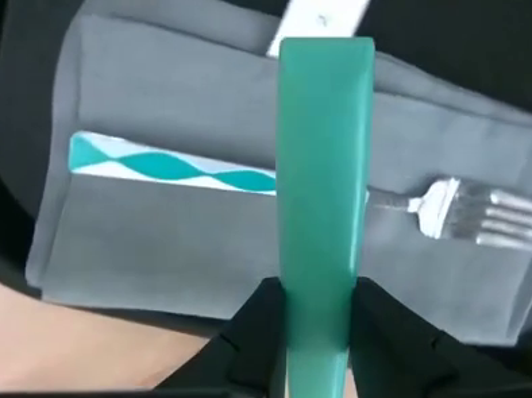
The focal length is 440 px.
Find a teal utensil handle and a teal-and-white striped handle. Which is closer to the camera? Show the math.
Teal utensil handle: pixel (324, 189), depth: about 8.2 cm
Teal-and-white striped handle: pixel (172, 163), depth: about 19.5 cm
Compare the depths: 8.2 < 19.5
Closer: teal utensil handle
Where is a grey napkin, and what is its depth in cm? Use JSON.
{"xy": [151, 203], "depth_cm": 20.1}
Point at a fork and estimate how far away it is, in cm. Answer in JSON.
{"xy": [462, 211], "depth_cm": 22.3}
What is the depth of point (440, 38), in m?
0.199
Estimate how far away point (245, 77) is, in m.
0.188
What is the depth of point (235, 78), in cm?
18.8
